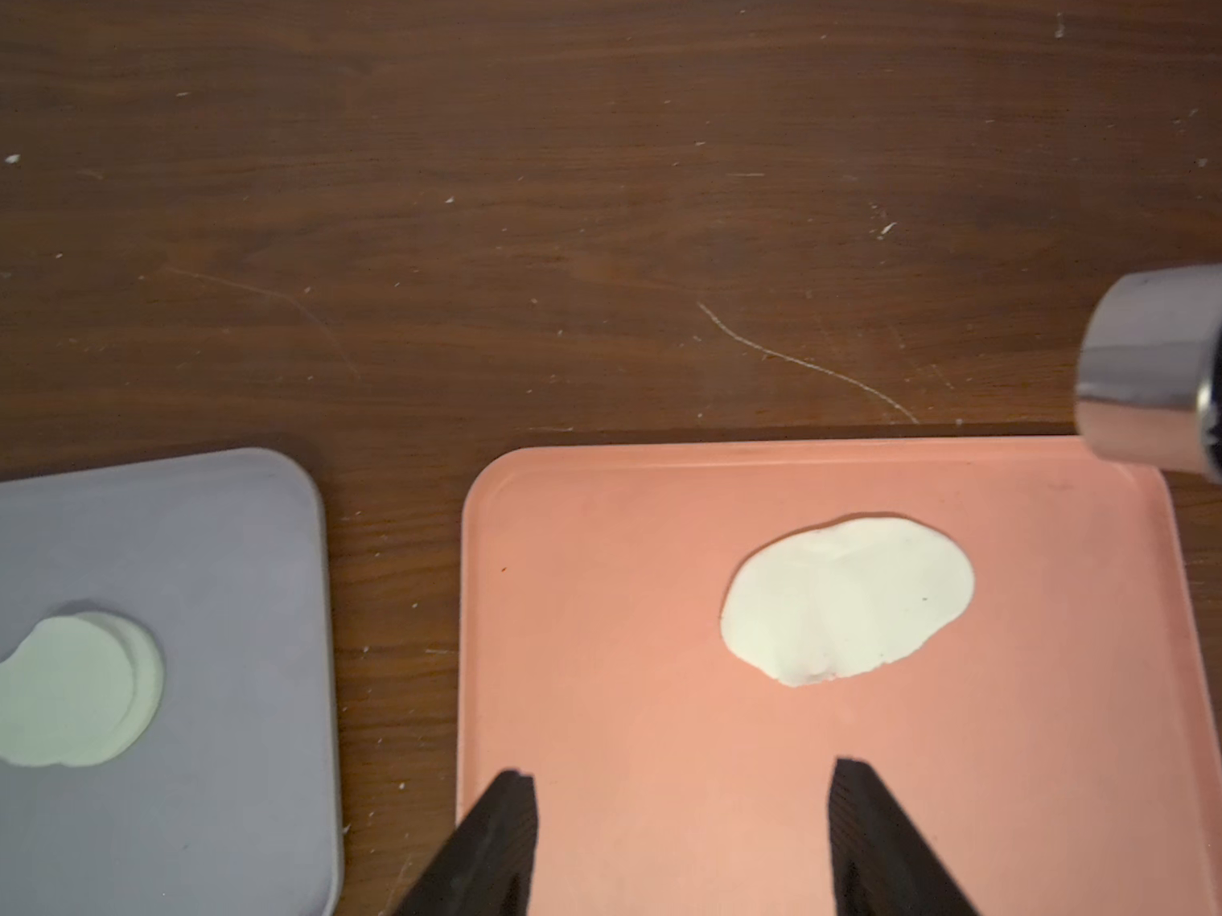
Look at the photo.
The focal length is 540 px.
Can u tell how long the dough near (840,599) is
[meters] 0.141 m.
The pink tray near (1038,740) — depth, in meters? 0.279 m.
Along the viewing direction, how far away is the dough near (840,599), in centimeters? 28.4 cm.
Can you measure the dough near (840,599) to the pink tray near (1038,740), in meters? 0.121 m.
